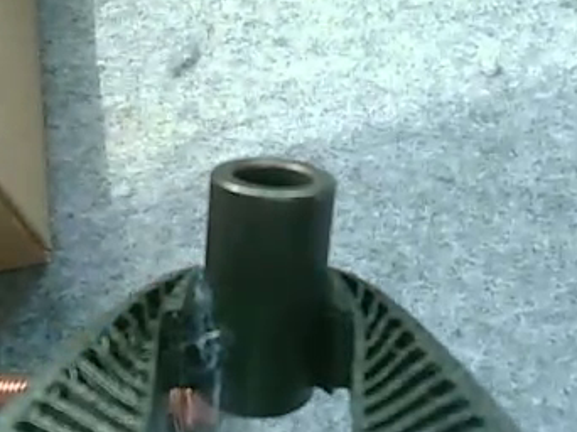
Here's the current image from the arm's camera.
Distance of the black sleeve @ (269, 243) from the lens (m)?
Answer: I'd say 0.110 m.
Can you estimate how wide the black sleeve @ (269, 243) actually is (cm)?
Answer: My estimate is 1.9 cm.
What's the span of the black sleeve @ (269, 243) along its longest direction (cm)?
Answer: About 4.0 cm.
